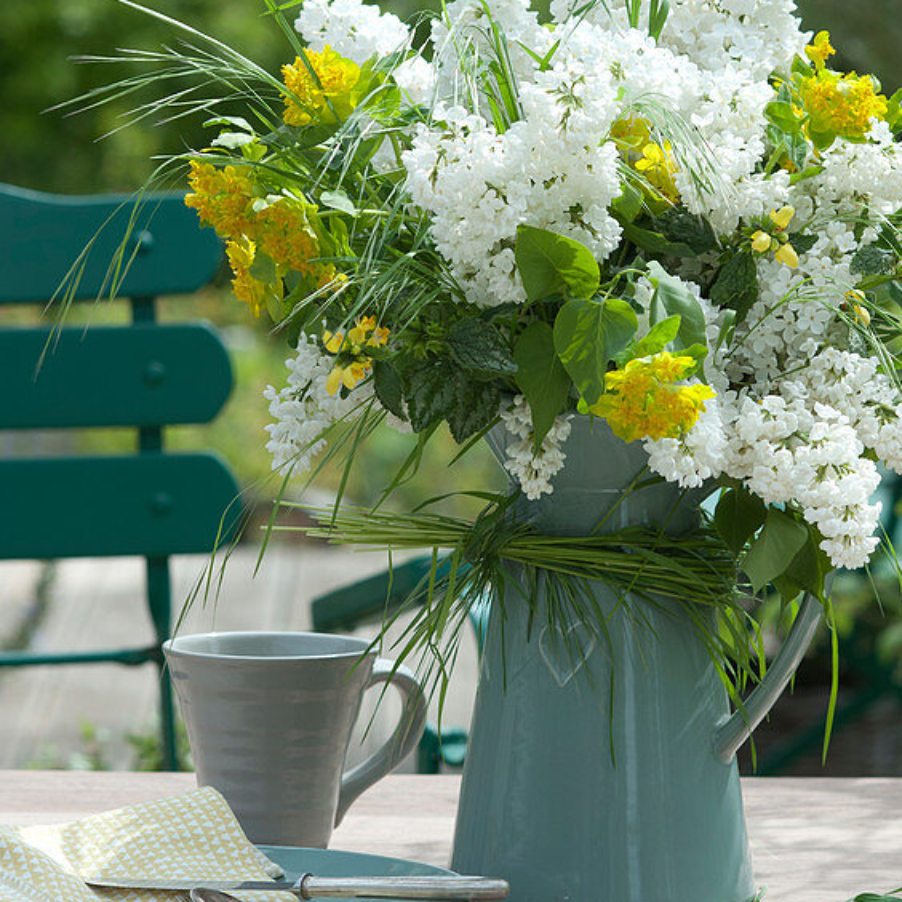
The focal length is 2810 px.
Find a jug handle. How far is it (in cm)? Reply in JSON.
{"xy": [770, 680], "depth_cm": 126.5}
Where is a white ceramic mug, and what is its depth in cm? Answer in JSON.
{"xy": [285, 723], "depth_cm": 130.3}
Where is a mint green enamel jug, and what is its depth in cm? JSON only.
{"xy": [610, 734], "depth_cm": 125.5}
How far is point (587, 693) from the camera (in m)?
1.268
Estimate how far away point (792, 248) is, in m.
1.225
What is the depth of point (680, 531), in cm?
128.1
